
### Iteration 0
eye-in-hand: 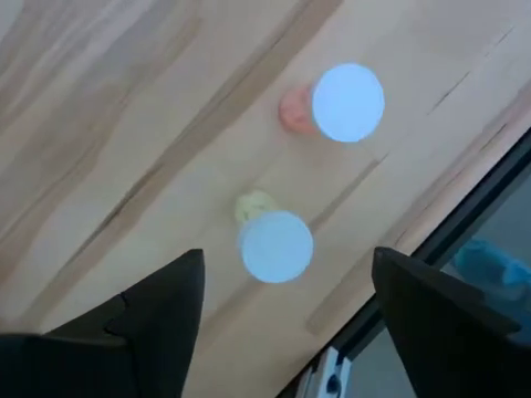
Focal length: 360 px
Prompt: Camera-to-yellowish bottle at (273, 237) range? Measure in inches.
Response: ~5.9 in

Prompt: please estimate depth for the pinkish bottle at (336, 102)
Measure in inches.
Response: ~5.0 in


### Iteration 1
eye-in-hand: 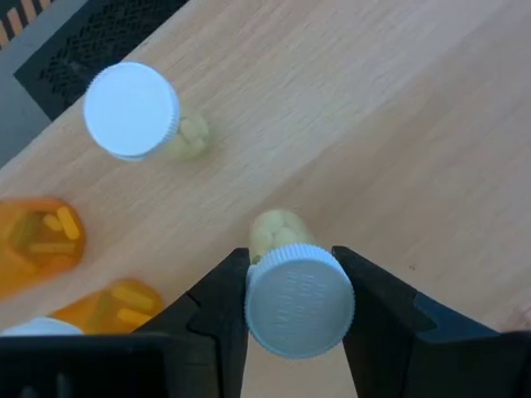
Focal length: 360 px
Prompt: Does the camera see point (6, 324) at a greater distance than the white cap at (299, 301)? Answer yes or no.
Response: yes

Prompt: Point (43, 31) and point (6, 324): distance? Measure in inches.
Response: ~50.8 in

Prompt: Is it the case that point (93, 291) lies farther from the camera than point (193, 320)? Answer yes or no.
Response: yes

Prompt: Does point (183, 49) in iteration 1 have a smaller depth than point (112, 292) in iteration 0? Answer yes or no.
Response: yes


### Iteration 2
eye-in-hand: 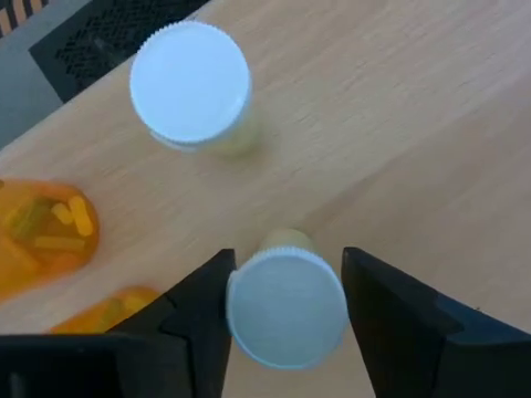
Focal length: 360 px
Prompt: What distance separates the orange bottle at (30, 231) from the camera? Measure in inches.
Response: ~4.2 in

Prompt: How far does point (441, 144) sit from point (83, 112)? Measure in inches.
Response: ~5.4 in

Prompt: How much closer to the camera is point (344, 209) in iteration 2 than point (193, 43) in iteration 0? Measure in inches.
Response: 1.5 in


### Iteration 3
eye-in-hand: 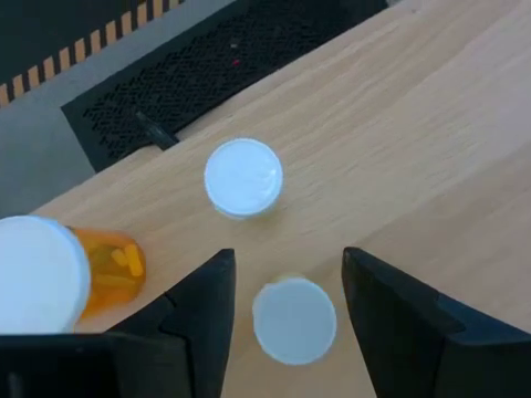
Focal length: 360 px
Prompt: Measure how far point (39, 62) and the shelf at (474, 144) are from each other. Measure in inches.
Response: ~58.1 in

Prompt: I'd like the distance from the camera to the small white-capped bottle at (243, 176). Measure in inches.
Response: ~4.7 in

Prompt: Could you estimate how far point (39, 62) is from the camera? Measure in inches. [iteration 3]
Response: ~49.1 in

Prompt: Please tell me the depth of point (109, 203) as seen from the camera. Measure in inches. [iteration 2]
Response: ~5.5 in


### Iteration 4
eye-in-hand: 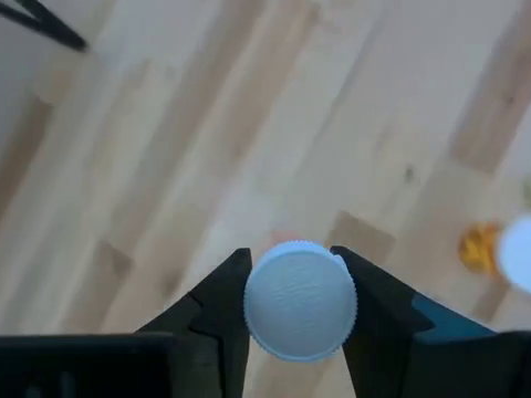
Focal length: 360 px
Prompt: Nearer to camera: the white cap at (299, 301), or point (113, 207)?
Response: the white cap at (299, 301)

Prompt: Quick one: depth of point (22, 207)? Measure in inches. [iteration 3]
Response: ~47.2 in

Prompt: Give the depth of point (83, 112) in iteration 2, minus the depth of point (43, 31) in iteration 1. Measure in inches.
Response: -39.5 in

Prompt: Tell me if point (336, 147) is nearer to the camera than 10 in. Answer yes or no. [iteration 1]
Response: yes

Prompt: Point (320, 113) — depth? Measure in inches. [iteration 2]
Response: ~5.3 in

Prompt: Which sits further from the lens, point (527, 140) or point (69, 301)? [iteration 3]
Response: point (527, 140)

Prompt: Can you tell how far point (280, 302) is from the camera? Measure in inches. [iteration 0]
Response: ~8.5 in

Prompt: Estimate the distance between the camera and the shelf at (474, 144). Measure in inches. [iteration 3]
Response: ~7.0 in

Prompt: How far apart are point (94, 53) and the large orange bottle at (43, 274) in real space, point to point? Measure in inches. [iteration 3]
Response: ~53.6 in

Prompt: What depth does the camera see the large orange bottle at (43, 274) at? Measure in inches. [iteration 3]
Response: ~4.5 in

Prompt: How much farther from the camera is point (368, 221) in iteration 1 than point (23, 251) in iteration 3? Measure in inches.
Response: 1.7 in

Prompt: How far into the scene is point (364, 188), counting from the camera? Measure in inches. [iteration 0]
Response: ~8.2 in

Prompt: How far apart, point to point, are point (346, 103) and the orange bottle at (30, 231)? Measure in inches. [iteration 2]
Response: ~4.5 in

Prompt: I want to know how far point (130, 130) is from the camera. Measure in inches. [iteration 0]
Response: ~7.0 in

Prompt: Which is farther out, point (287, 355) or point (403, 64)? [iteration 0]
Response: point (287, 355)

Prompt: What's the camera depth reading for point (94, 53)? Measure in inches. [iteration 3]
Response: ~49.0 in

